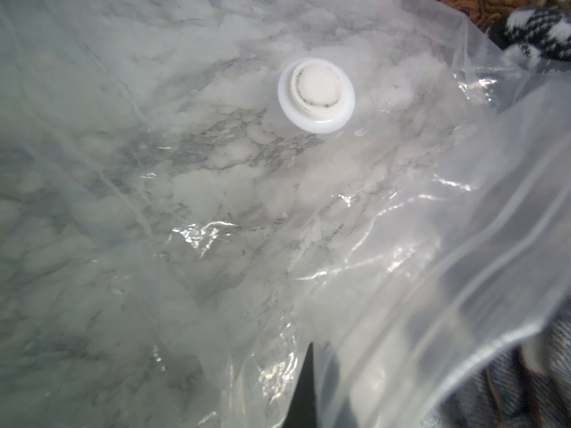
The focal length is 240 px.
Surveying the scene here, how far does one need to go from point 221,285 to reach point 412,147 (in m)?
0.20

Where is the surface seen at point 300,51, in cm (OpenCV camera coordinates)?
(1.7, -14.8, 23.4)

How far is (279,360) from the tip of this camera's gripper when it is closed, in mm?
67

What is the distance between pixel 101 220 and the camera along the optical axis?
0.545 ft

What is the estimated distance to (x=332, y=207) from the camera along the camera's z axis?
0.610 feet

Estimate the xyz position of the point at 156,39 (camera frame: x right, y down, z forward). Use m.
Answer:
(-0.108, -0.139, 0.221)

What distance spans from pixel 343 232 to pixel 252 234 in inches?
2.67

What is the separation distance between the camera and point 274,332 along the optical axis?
6.07 inches

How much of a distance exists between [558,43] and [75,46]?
40.9 cm

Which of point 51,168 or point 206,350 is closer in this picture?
point 206,350

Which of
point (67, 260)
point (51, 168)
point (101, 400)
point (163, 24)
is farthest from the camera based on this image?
point (163, 24)

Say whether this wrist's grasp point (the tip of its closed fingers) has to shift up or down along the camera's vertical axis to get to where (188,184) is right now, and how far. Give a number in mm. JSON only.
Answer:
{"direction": "up", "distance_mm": 71}

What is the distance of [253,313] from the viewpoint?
15.6 cm

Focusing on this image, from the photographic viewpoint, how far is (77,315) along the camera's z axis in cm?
14.7

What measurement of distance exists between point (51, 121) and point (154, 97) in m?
0.07

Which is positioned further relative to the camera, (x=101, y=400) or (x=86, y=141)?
(x=86, y=141)

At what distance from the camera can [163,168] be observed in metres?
0.18

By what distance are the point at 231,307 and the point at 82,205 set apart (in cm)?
11.3

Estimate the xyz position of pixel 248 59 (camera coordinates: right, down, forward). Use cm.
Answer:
(-3.2, -13.1, 22.5)

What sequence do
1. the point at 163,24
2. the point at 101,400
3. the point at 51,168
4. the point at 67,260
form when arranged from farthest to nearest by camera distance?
the point at 163,24 > the point at 51,168 > the point at 67,260 > the point at 101,400

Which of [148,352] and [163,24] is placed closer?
[148,352]

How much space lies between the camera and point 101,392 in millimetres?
137

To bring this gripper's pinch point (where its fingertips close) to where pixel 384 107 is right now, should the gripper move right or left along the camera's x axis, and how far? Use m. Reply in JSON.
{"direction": "right", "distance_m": 0.086}

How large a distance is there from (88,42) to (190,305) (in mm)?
210

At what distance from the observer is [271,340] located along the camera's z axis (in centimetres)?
15.2

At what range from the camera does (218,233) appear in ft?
0.56

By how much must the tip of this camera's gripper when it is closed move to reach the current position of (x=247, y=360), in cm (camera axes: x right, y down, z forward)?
(-3.4, 3.1, 5.4)
